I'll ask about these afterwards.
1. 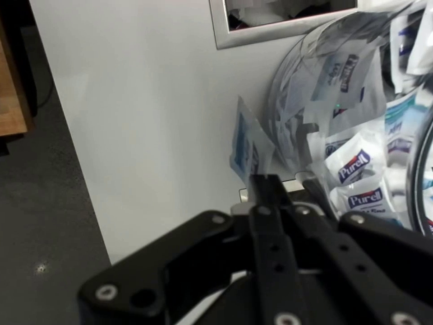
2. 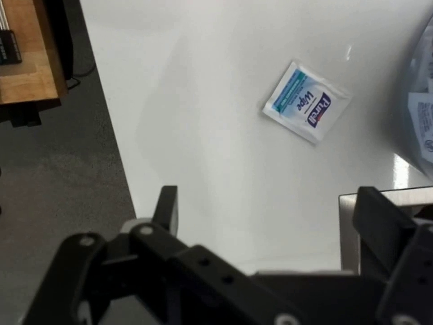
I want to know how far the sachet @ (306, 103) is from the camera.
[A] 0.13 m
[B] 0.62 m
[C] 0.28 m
C

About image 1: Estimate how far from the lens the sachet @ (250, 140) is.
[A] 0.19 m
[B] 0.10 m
A

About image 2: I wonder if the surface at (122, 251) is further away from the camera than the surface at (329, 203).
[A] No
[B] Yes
A

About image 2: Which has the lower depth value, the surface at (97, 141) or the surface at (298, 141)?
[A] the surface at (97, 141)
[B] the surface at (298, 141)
B

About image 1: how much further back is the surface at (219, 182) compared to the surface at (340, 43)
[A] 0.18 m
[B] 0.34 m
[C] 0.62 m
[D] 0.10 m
A

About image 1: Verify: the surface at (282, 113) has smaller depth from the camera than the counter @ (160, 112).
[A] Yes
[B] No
A

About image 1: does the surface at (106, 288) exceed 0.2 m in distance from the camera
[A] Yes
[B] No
B

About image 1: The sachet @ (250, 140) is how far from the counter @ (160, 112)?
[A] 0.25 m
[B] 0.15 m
A

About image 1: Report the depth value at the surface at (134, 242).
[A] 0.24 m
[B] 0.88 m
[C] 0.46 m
C

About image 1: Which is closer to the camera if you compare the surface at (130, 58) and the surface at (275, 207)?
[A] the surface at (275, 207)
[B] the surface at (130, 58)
A

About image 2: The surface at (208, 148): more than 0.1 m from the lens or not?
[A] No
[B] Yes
B

